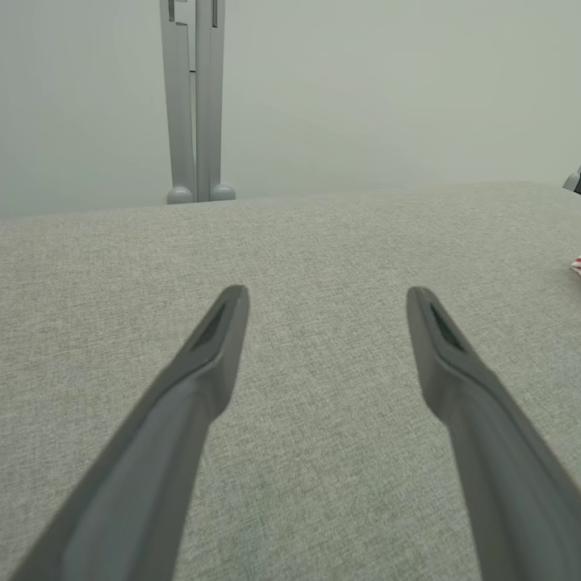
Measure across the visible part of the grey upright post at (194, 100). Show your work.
Real size ≈ 7.8 cm
Edges: (165, 102), (221, 100)
Apparent size = √((221 − 165)² + (102 − 100)²) = 56 px
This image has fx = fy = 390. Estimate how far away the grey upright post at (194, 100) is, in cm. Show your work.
Depth = focal length × real size ÷ apparent size = 390 × 7.8 ÷ 56 = 54.3 cm
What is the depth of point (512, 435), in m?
0.065
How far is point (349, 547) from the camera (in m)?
0.146
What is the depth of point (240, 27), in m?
0.525
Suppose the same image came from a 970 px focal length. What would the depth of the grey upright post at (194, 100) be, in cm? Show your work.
Depth = focal length × real size ÷ apparent size = 970 × 7.8 ÷ 56 = 135.1 cm
